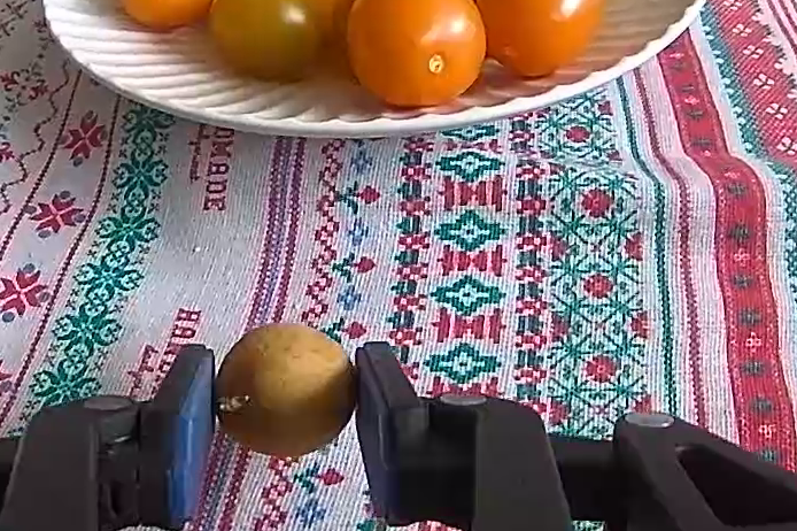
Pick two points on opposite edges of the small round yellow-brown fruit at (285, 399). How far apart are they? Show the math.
Actual size ≈ 2.1 cm
Endpoints: (285, 323), (285, 458)
Apparent size = 458 - 323 = 135 px
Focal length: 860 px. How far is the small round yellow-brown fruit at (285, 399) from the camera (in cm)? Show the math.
Distance = focal length * actual size / apparent size = 860 * 2.1 / 135 = 13.4 cm
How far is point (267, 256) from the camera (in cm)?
21.2
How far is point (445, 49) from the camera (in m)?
0.183
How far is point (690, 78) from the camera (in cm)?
23.8
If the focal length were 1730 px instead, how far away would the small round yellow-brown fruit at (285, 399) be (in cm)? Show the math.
Distance = focal length * actual size / apparent size = 1730 * 2.1 / 135 = 26.9 cm
